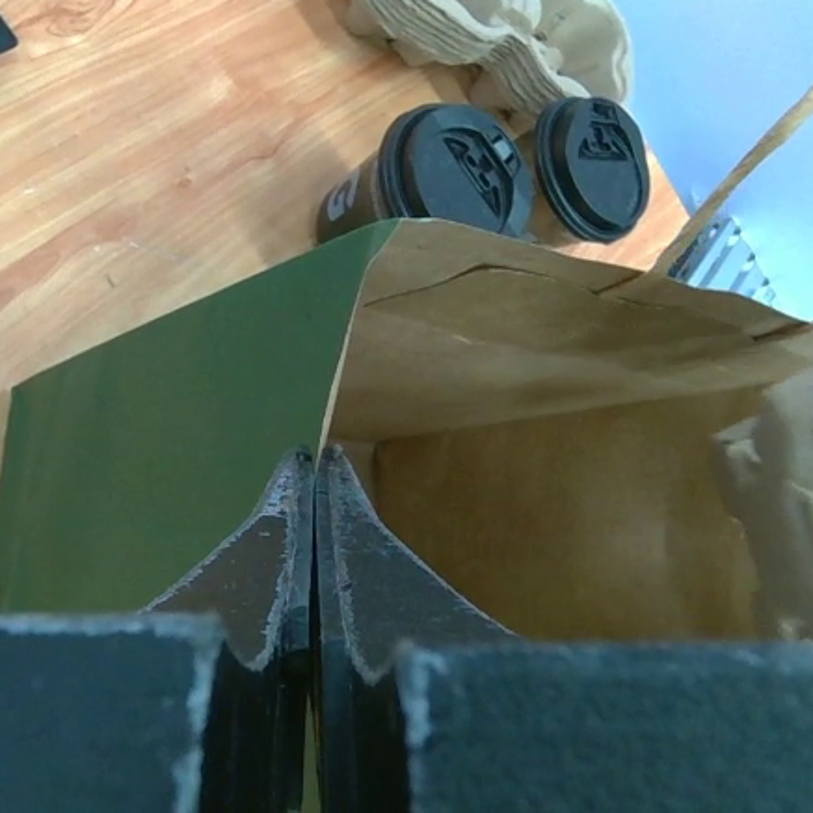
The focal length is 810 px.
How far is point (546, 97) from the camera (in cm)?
51.2
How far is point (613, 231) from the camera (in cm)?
47.3
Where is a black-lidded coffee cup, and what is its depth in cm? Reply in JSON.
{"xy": [443, 170], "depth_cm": 39.3}
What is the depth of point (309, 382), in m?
0.154
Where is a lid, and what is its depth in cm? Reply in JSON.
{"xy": [590, 170], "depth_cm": 46.2}
